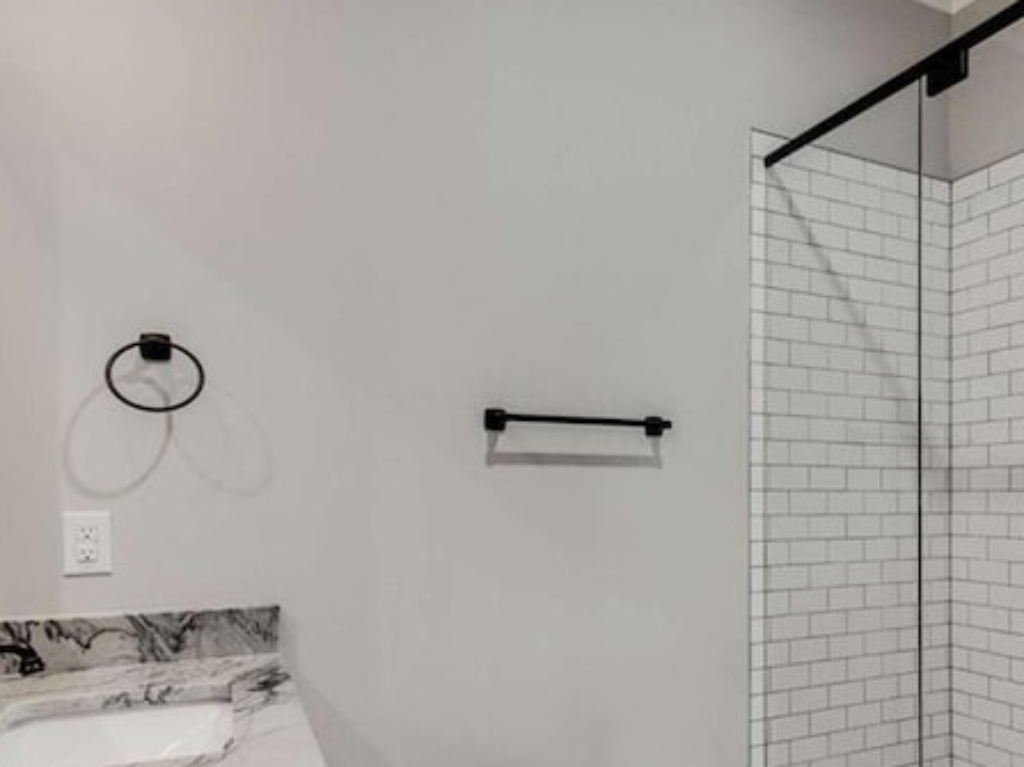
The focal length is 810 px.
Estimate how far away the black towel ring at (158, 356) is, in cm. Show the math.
Endpoints: (101, 373), (206, 373)
Real size ≈ 21.1 cm
Size in pixels = 206 - 101 = 105 px
Distance = focal length · real size / size in pixels = 810 · 21.1 / 105 = 162.8 cm
